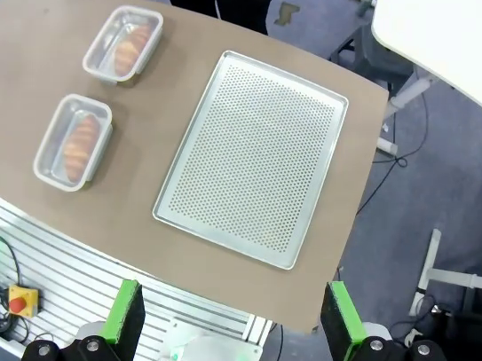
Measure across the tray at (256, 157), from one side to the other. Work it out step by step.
Physical span ~ 31.0 cm
Edge pixels: (186, 132), (322, 185)
Span in pixels = sqrt((322 - 186)**2 + (185 - 132)**2) = 146 px
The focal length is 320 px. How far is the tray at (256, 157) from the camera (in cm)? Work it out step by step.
Distance from the camera = focal length * physical span / span in pixels = 320 * 31.0 / 146 = 67.9 cm
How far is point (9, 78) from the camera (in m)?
0.66
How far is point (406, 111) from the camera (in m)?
1.68
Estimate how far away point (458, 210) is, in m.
1.64
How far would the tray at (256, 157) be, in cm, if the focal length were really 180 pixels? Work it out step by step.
Distance from the camera = focal length * physical span / span in pixels = 180 * 31.0 / 146 = 38.2 cm
